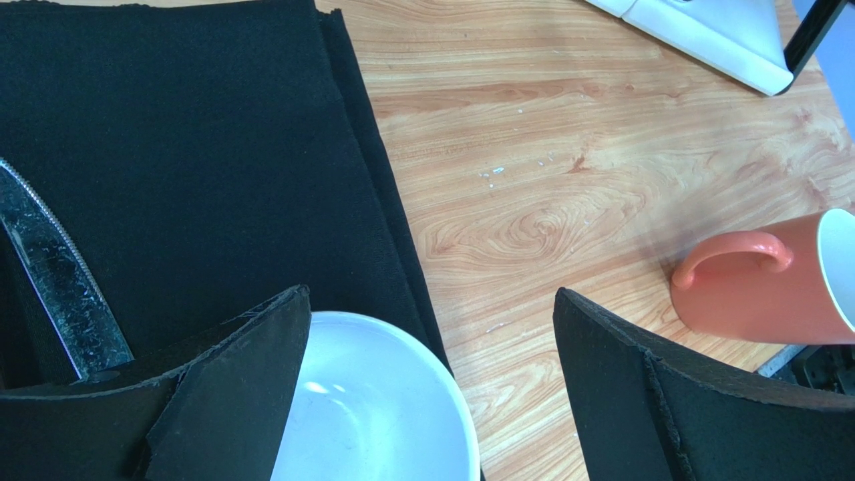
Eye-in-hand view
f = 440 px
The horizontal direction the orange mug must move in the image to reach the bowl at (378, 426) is left.
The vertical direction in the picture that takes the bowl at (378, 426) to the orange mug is up.
